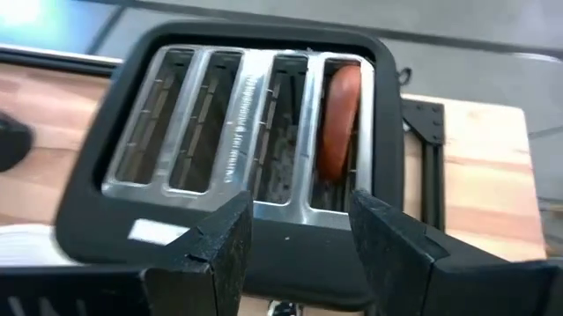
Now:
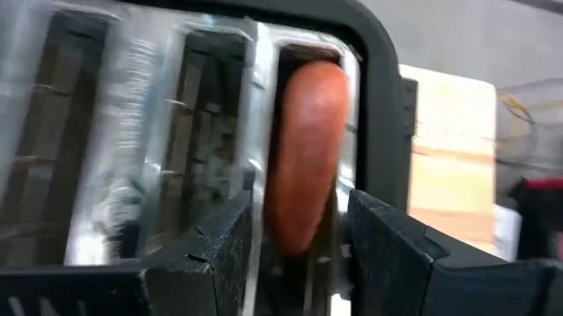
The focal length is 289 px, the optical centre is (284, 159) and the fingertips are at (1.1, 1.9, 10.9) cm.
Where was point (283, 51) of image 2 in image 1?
[327, 64]
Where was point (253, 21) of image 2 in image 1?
[312, 50]
